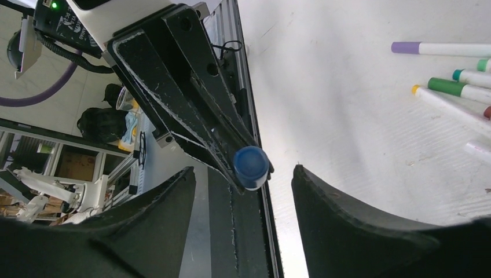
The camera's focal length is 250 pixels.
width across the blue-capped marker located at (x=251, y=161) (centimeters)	2.1
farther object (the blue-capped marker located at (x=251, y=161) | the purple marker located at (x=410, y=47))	purple marker
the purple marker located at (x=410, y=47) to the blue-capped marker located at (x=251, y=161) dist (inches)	10.0
